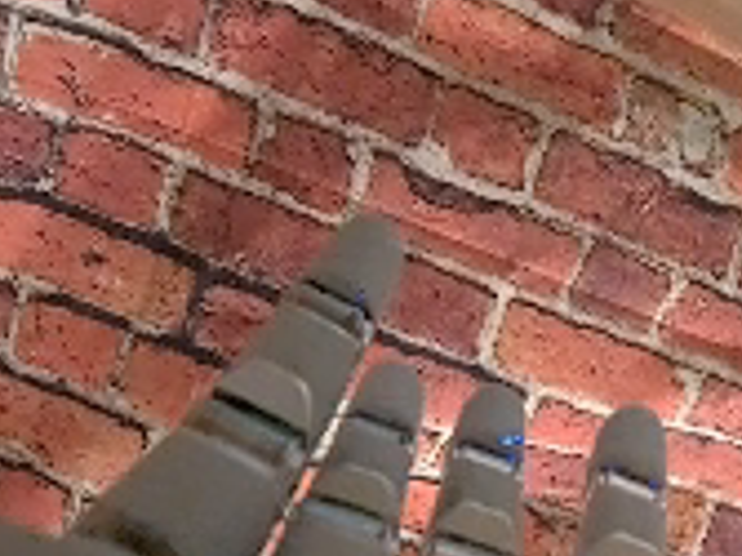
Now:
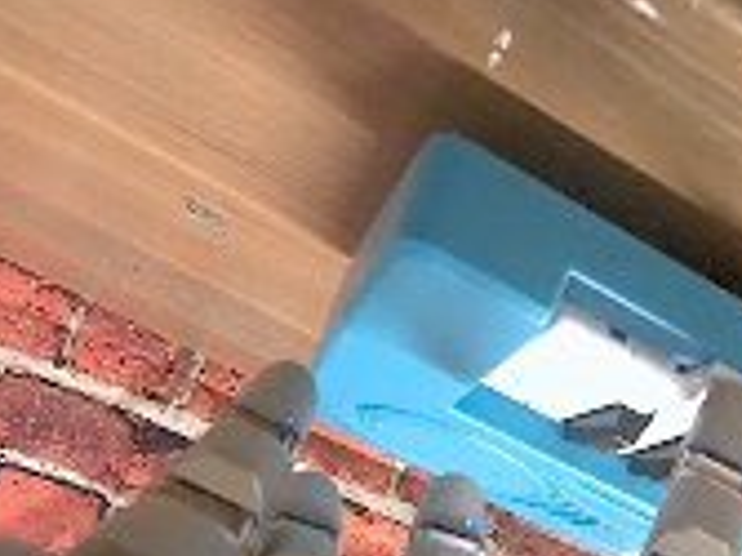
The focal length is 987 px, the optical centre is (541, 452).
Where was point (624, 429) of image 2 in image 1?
out of view
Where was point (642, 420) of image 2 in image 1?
out of view
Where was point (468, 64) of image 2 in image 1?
out of view
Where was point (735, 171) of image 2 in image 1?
out of view
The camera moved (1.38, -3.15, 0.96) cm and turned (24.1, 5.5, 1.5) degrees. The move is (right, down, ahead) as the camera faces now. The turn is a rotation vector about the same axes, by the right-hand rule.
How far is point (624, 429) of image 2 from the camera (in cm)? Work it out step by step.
In image 1: out of view, so can't triangulate
Depth ≈ 22.8 cm
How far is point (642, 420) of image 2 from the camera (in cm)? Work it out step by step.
In image 1: out of view, so can't triangulate
Depth ≈ 21.8 cm
